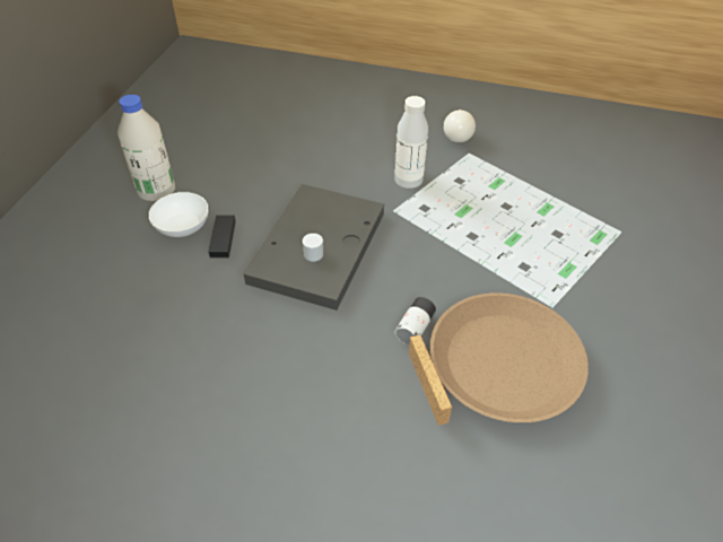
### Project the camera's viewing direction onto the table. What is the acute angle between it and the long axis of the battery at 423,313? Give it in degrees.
28°

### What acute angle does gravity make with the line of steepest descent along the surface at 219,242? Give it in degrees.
90°

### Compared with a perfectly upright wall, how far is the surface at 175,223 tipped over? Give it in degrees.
89°

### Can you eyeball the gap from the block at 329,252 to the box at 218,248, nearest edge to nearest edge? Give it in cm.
5 centimetres

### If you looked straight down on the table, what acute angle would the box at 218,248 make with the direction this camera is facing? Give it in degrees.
1°

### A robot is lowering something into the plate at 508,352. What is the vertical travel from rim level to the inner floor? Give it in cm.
2 centimetres

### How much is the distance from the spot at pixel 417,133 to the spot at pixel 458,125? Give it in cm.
16 centimetres

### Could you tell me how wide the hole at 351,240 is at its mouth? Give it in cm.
3 centimetres

